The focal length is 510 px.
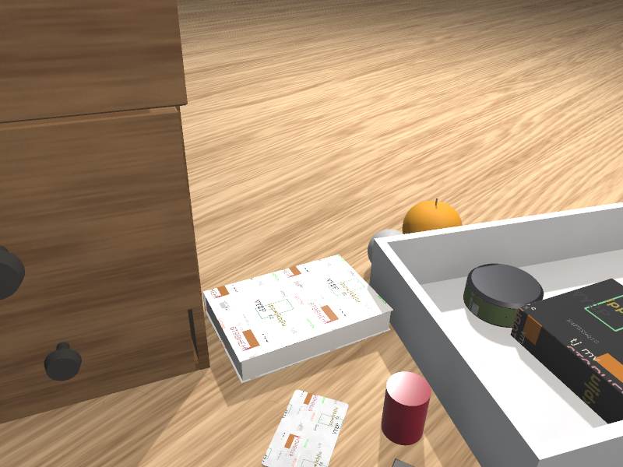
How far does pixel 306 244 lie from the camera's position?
0.73 meters

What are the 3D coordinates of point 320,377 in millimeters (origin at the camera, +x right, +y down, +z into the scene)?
(9, 145, 516)

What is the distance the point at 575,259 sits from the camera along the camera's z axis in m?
0.70

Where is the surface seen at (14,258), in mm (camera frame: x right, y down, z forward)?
(-153, 13, 265)

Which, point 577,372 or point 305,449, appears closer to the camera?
point 305,449

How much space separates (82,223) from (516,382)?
16.88 inches

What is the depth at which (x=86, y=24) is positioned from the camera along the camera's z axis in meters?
0.21

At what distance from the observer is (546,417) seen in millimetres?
476

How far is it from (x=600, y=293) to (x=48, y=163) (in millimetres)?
559

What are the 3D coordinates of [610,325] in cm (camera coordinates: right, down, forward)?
(30.6, 9.5, 52.6)

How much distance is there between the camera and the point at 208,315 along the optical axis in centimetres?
59.1

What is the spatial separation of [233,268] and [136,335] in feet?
0.75

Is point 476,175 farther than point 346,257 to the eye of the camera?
Yes

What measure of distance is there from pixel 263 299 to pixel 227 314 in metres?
0.05

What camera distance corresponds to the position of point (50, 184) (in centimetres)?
27.4

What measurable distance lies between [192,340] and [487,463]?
11.95 inches

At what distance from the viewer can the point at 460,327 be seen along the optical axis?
0.58m

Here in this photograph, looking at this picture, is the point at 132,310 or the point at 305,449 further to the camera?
the point at 305,449

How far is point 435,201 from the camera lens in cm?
67.6

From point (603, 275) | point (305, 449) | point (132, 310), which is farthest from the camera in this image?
point (603, 275)

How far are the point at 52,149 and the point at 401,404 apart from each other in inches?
12.68

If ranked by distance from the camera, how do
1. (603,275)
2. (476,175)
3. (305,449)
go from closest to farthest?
(305,449) < (603,275) < (476,175)

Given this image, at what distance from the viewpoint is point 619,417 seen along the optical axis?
0.46m
